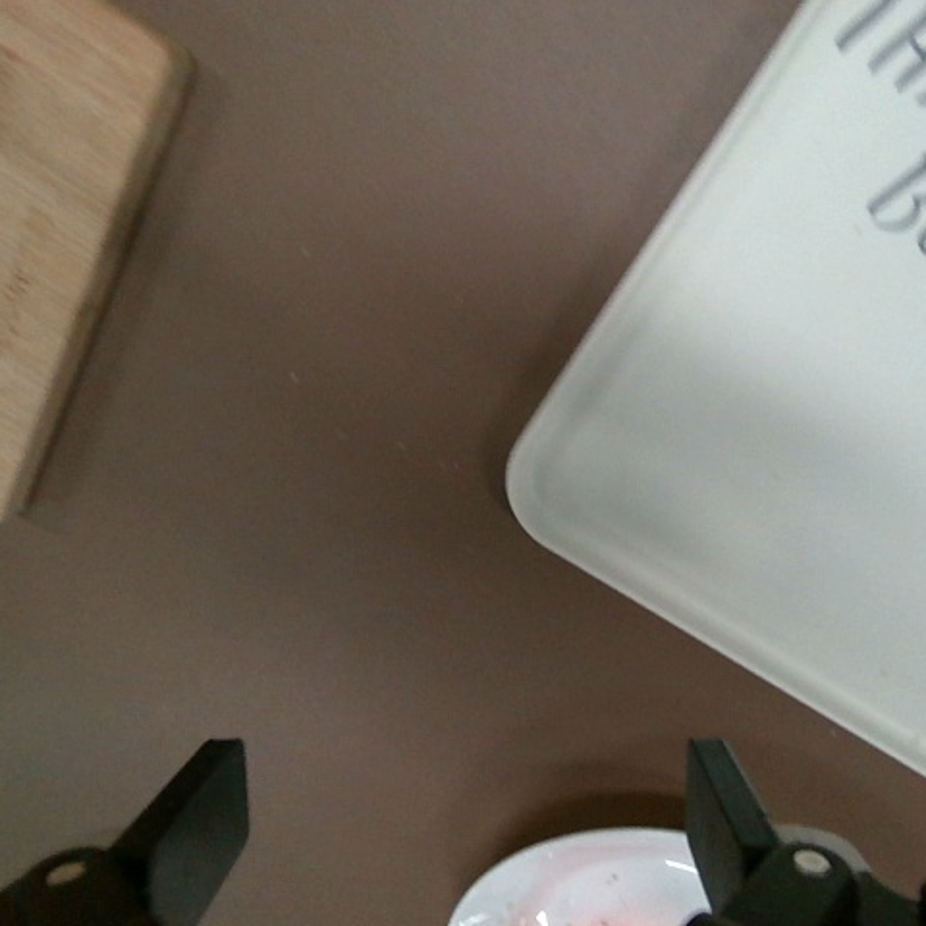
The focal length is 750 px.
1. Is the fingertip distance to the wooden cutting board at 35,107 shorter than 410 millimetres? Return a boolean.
True
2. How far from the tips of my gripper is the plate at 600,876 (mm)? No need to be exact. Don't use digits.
Three hundred three millimetres.
